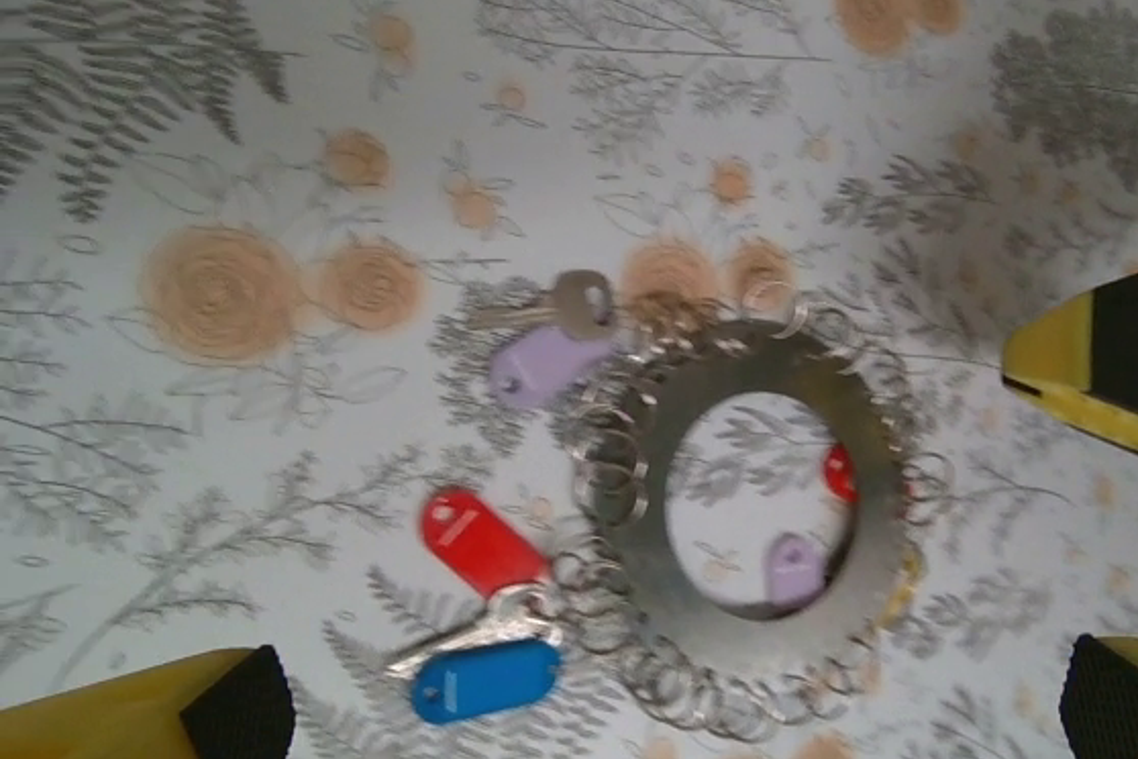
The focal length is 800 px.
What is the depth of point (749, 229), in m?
0.315
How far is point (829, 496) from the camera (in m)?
0.326
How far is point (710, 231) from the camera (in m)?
0.306
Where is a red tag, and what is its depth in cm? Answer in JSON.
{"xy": [463, 531], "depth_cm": 25.5}
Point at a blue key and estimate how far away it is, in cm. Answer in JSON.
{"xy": [463, 684], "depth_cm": 24.8}
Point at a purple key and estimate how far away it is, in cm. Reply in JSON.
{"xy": [537, 366], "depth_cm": 26.9}
